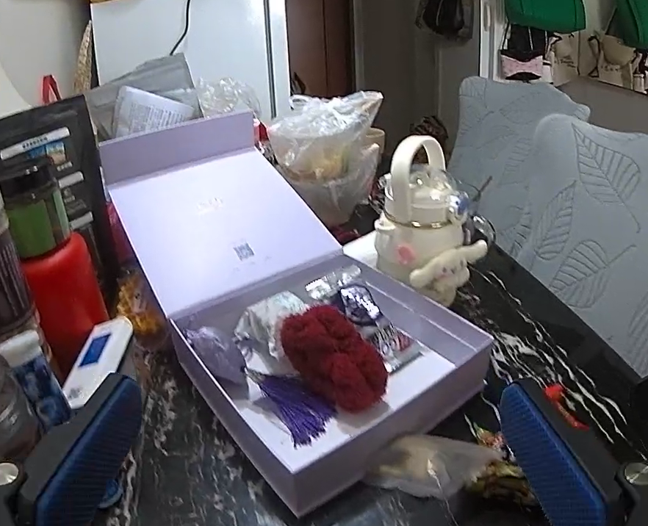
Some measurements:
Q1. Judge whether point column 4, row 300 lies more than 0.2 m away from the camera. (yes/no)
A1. Yes

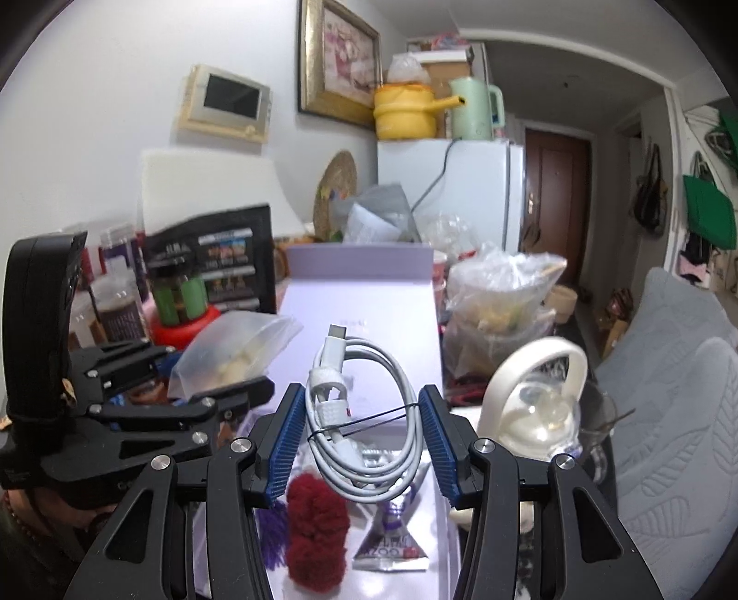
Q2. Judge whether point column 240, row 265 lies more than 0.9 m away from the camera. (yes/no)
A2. No

